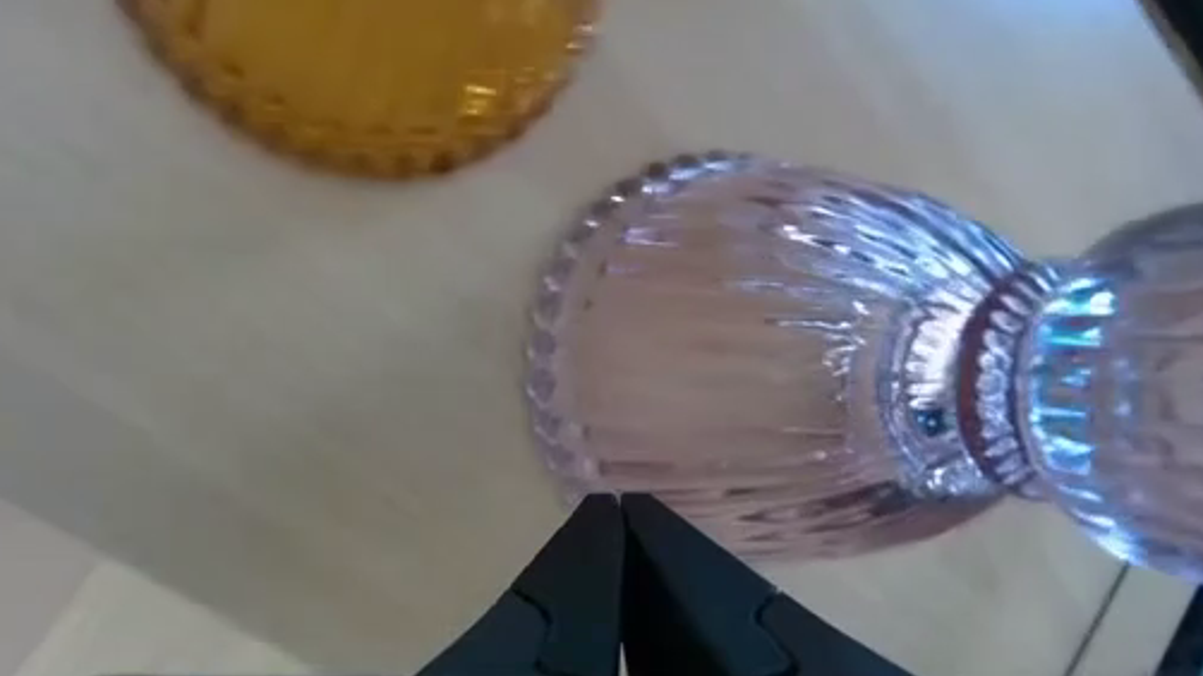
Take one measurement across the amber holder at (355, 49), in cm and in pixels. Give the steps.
True size ≈ 5.6 cm
Edge pixels: (166, 65), (573, 65)
Size in pixels = 573 - 166 = 407 px
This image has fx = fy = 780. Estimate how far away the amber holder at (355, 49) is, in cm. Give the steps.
Distance = focal length * true size / size in pixels = 780 * 5.6 / 407 = 10.7 cm
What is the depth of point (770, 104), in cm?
13.8
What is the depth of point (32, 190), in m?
0.097
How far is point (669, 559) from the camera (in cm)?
8.2
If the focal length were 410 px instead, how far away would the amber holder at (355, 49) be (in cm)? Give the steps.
Distance = focal length * true size / size in pixels = 410 * 5.6 / 407 = 5.6 cm
